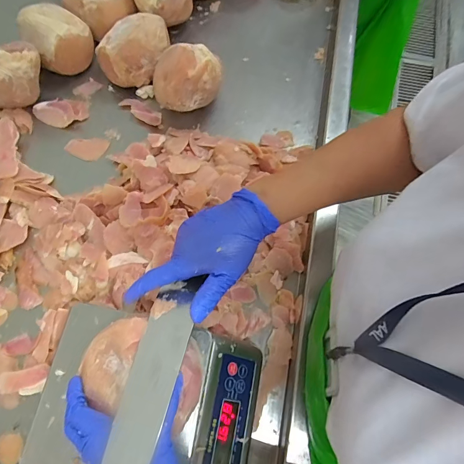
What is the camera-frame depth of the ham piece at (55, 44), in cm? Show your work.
Edges: (20, 38), (93, 38)
Physical size across the view ~ 14.6 cm
Size in the image = 93 - 20 = 73 px
Focal length ~ 350 px
Distance = focal length * physical size / size in the image = 350 * 14.6 / 73 = 70.0 cm
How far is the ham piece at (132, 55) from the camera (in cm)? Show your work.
Edges: (137, 13), (137, 88)
Physical size across the view ~ 14.8 cm
Size in the image = 88 - 13 = 75 px
Distance = focal length * physical size / size in the image = 350 * 14.8 / 75 = 69.1 cm
